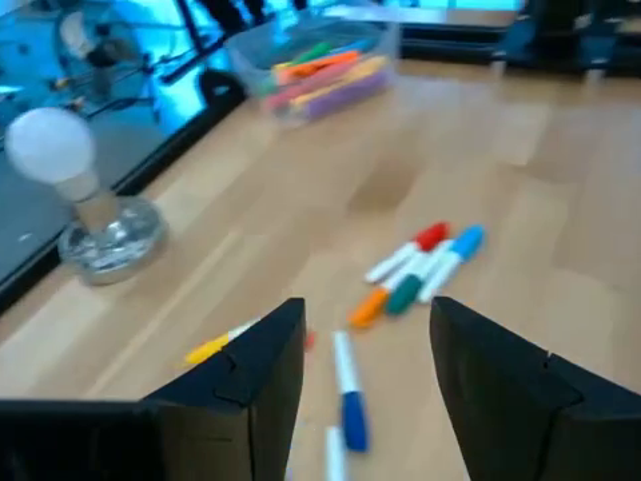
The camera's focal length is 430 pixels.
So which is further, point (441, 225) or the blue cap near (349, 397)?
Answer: point (441, 225)
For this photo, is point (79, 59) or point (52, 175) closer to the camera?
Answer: point (52, 175)
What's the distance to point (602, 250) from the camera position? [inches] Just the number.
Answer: 13
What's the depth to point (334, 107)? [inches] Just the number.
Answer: 21
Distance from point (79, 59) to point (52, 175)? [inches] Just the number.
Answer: 100
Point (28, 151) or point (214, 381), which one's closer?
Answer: point (214, 381)
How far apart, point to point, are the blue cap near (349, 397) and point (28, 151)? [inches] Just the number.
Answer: 12
